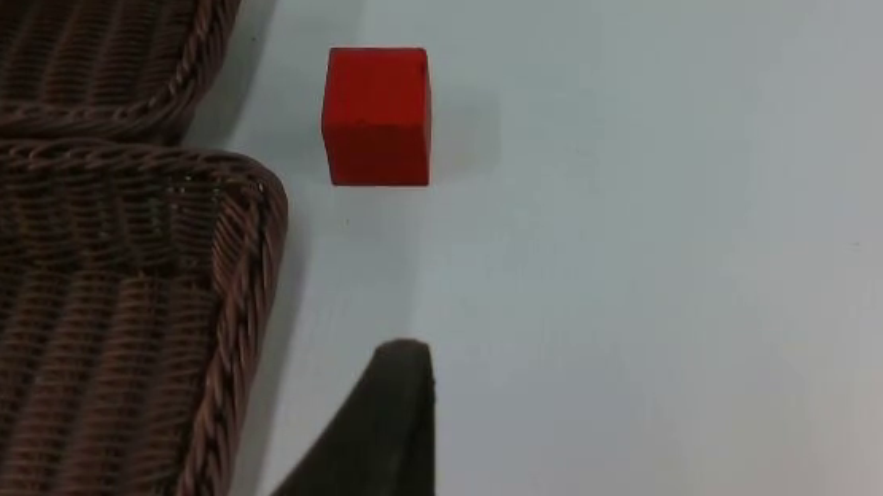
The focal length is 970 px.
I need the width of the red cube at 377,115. 5 centimetres
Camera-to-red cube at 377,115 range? 45 centimetres
